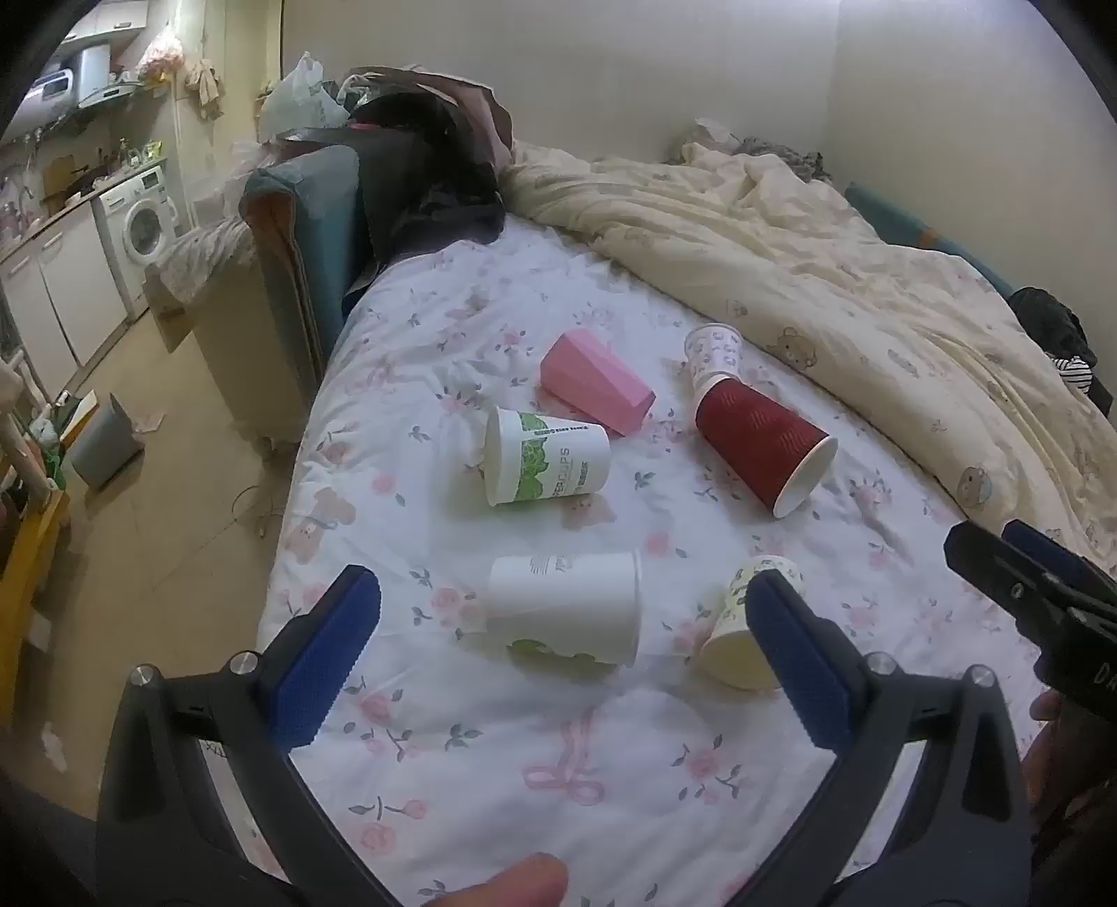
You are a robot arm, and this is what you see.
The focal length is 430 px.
* **real length of the pink box (inches):** 4.0
* **the pink box-the cream bear-print quilt located at (901, 332) closer to camera:** pink box
* **the pink box physical width (inches):** 2.3
